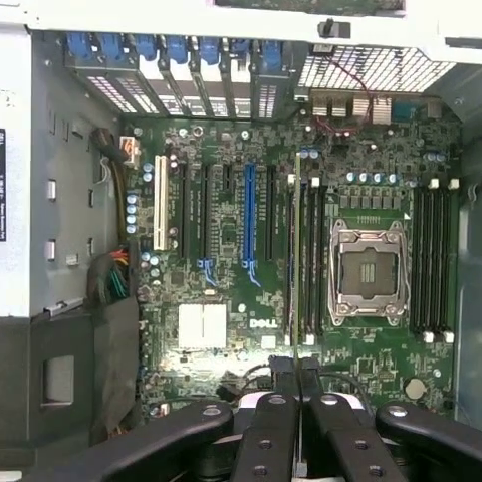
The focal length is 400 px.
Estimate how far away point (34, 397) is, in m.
0.228
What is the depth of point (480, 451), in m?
0.082
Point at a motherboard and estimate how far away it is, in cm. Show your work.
Position in the image: (280, 231)
Edges: (141, 259), (455, 256)
Span in the image = sqrt((455 - 141)**2 + (259 - 256)**2) = 314 px
Actual span ~ 30.3 cm
Depth = focal length * actual span / span in the image = 400 * 30.3 / 314 = 38.6 cm
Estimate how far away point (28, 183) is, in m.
0.225
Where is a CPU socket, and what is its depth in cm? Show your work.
Position in the image: (367, 266)
Edges: (369, 230), (369, 315)
Span in the image = 315 - 230 = 85 px
Actual span ~ 8.2 cm
Depth = focal length * actual span / span in the image = 400 * 8.2 / 85 = 38.6 cm
